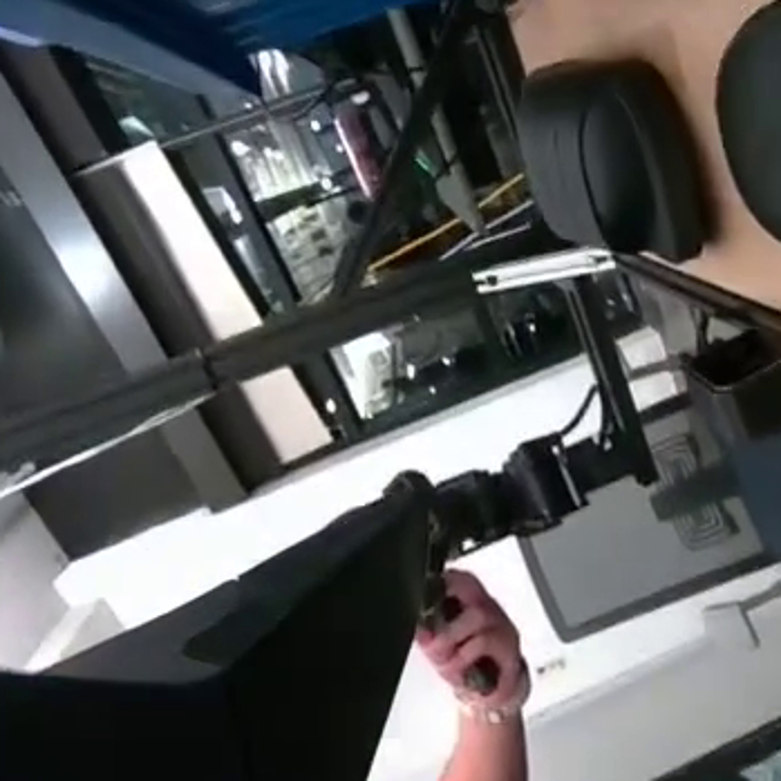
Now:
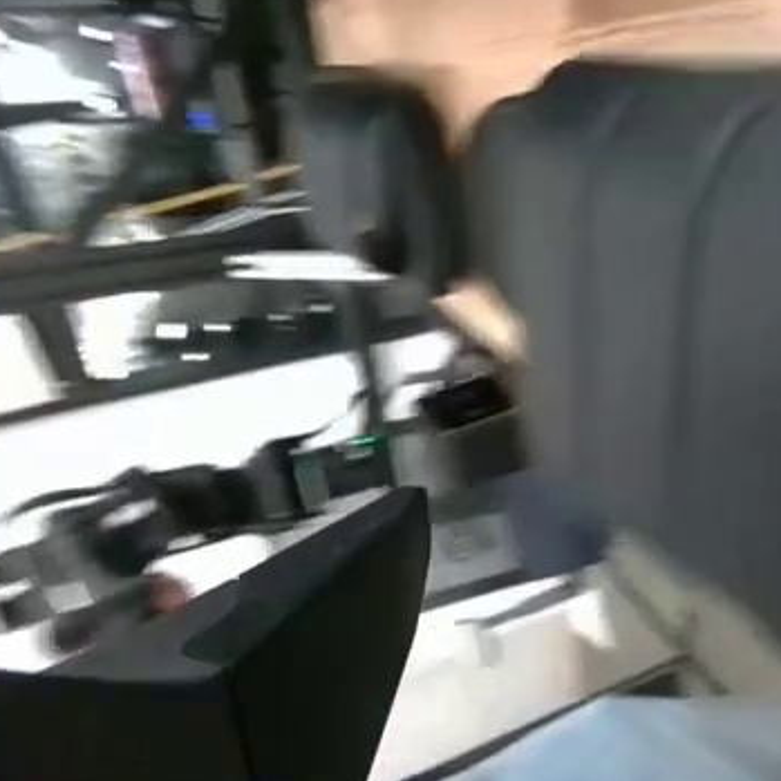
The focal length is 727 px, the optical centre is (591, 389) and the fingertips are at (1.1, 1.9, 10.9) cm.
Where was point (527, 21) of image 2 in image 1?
out of view
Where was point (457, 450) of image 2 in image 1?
[737, 406]
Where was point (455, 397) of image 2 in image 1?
[730, 350]
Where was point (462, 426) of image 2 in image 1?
[740, 379]
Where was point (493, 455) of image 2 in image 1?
[778, 403]
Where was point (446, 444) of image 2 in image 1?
[727, 400]
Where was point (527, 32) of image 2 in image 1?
out of view
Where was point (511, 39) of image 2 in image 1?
out of view
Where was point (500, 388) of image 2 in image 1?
[766, 341]
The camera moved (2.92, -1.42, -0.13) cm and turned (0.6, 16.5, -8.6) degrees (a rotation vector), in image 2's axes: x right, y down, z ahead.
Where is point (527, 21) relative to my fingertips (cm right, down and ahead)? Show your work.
Same point in image 1: out of view, so can't triangulate
Depth ≈ 24.3 cm
Right of the camera = (x − centre x) × depth ÷ focal length = (527 − 591) × 24.3 ÷ 727 = -2.1 cm
Down from the camera = (y − centre y) × depth ÷ focal length = (21 − 389) × 24.3 ÷ 727 = -12.3 cm
Offset = (right, down, depth) − fingertips = (-2.1, -12.3, 24.3) − (1.1, 1.9, 10.9) = (-3.2, -14.2, 13.4) cm
Between the fingers? no
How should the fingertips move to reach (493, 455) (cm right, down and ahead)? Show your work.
Same point in image 1: (778, 403)
Lens distortion: small
Corrected for the turn = (778, 403) rotated by (-0.6, -16.5, 8.6) degrees = (561, 422)
Parallax in x = 561 − 493 = 68 px
Pixels from centre = 561 − 591 = -30 px
Depth = (focal length × move right − pixels from centre × move ahead) ÷ parallax = (727 × 2.92 − (-30) × (-0.13)) ÷ 68 = (2122.84 − 3.9) ÷ 68 = 2118.94 ÷ 68 = 31.2 cm
Right of the camera = (x − centre x) × depth ÷ focal length = (493 − 591) × 31.2 ÷ 727 = -4.2 cm
Down from the camera = (y − centre y) × depth ÷ focal length = (455 − 389) × 31.2 ÷ 727 = 2.8 cm
Offset = (right, down, depth) − fingertips = (-4.2, 2.8, 31.2) − (1.1, 1.9, 10.9) = (-5.3, 0.9, 20.3) cm
Between the fingers? no
